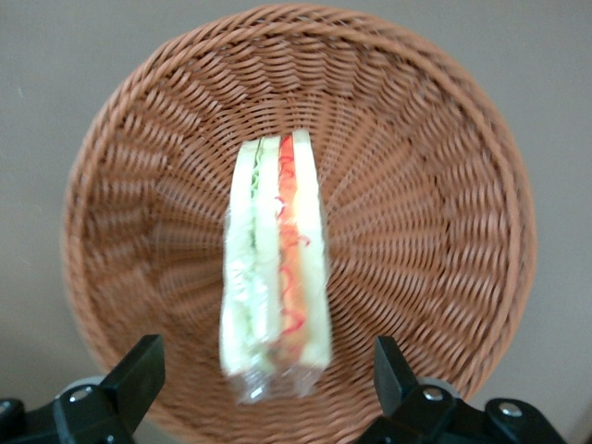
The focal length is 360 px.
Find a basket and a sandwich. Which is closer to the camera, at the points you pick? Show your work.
Basket: pixel (425, 204), depth ≈ 26.1 cm
Sandwich: pixel (277, 268), depth ≈ 17.0 cm
Depths: 17.0 < 26.1
Answer: sandwich
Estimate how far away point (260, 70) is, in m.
0.233
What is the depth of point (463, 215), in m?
0.253
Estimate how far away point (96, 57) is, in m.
0.258
